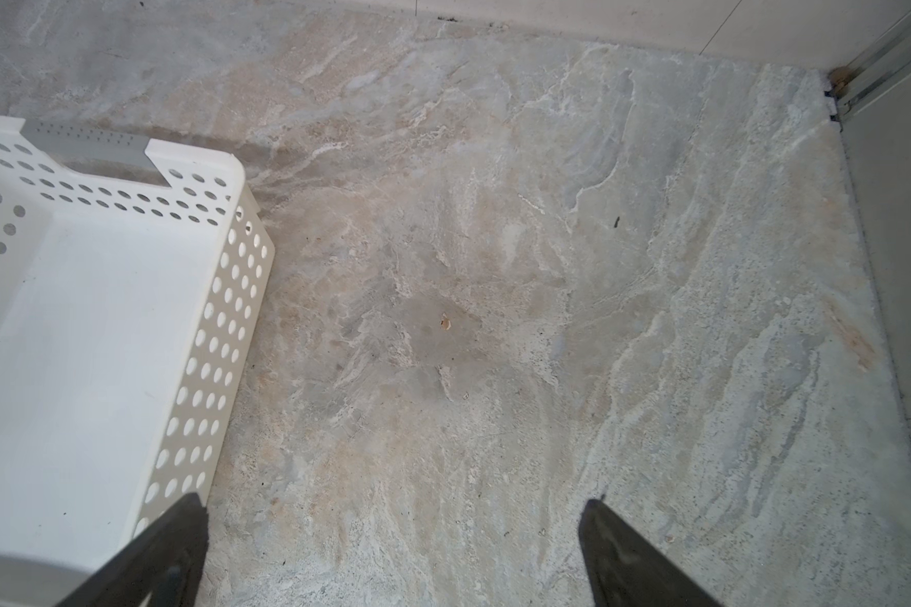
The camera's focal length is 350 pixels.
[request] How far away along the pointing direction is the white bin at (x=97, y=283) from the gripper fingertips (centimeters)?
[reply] 19.1 cm
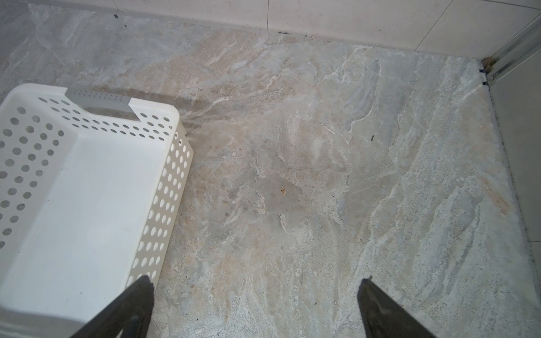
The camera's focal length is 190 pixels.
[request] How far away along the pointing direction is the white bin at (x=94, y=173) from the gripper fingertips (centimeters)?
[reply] 19.4 cm
